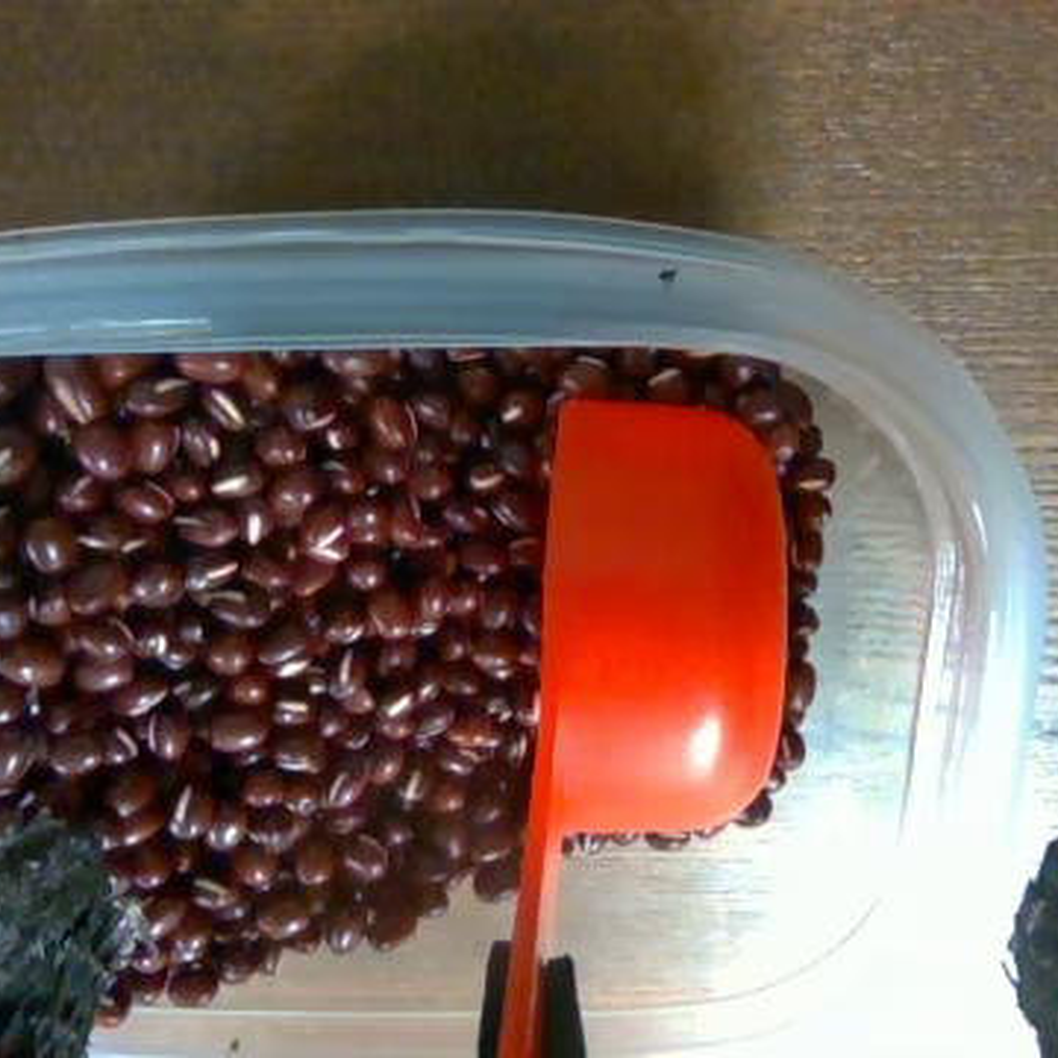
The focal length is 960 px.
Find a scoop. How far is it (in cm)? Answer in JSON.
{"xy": [662, 568], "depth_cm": 11.0}
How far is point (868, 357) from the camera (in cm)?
9.4
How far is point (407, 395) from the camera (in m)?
0.12
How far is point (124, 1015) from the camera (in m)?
0.14
